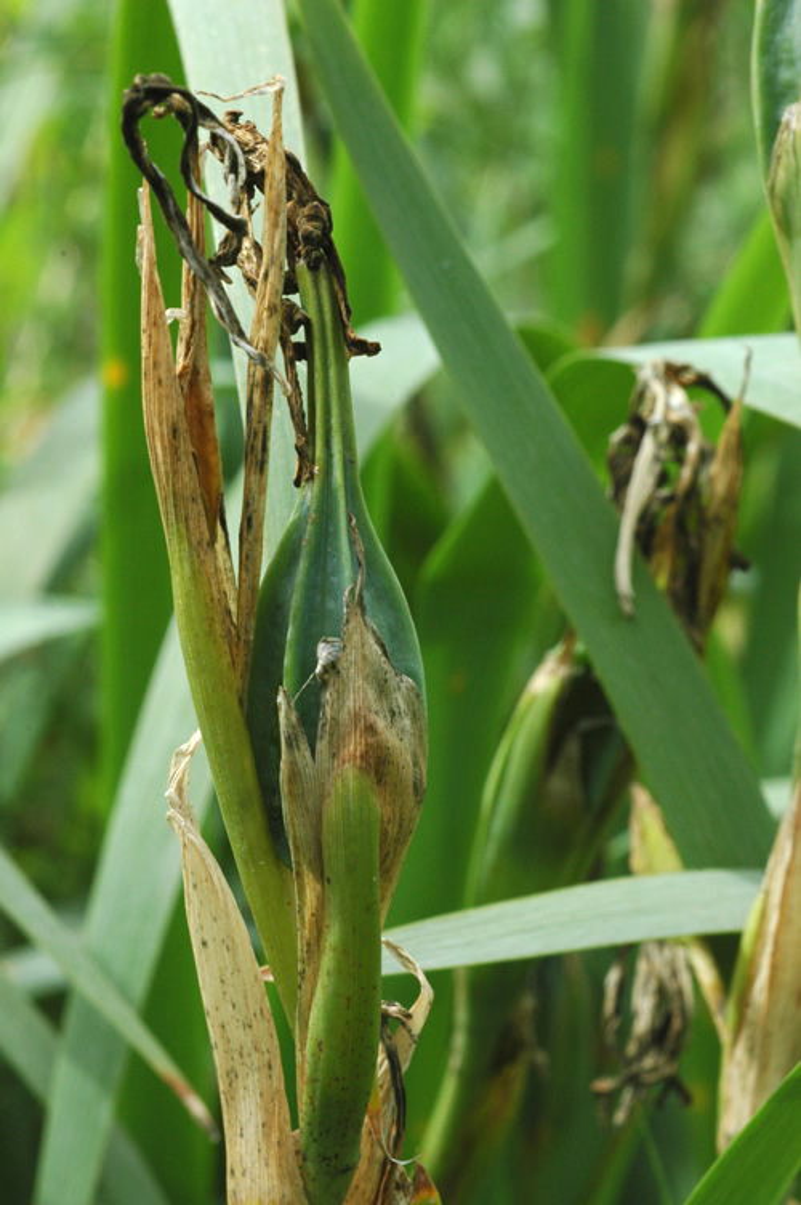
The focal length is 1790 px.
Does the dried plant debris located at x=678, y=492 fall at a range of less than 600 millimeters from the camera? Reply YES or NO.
YES.
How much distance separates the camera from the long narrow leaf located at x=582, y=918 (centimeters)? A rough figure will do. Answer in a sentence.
Seen from the camera, the long narrow leaf located at x=582, y=918 lies at a depth of 26 centimeters.
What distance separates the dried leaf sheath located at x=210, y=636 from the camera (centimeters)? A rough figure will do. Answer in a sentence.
The dried leaf sheath located at x=210, y=636 is at a depth of 19 centimeters.
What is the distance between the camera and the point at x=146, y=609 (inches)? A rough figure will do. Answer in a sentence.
In this image, the depth of the point at x=146, y=609 is roughly 16 inches.
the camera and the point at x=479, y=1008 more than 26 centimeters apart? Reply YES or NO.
YES.
